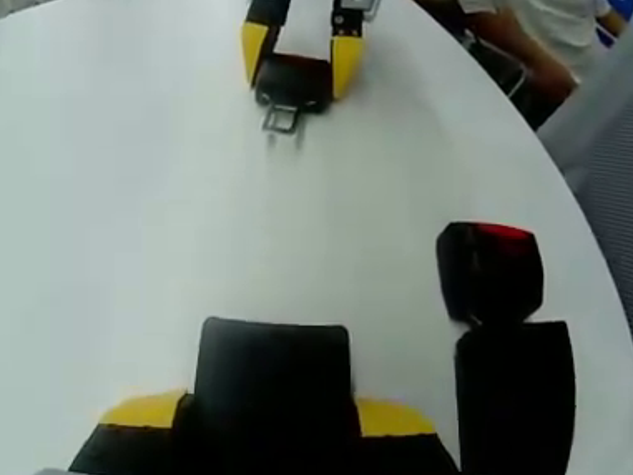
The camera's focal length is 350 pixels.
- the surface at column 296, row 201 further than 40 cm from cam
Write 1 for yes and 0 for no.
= 0
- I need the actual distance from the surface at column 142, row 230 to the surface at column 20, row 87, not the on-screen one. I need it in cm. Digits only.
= 27
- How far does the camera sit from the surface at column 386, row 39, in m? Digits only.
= 0.36
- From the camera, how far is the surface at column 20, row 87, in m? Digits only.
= 0.24
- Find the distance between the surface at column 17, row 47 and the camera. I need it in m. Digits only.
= 0.31
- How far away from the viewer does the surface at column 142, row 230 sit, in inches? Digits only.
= 7
